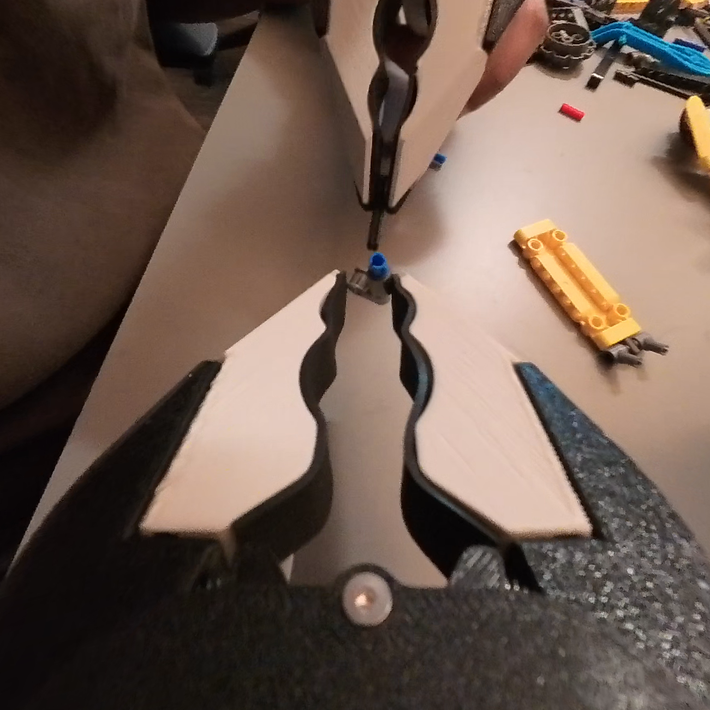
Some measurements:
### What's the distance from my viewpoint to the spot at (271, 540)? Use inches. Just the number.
2.7

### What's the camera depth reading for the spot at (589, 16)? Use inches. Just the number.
12.2

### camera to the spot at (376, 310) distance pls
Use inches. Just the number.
7.9

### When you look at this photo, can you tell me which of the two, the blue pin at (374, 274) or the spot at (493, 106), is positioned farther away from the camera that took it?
spot at (493, 106)

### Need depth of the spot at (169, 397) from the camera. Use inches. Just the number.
3.5

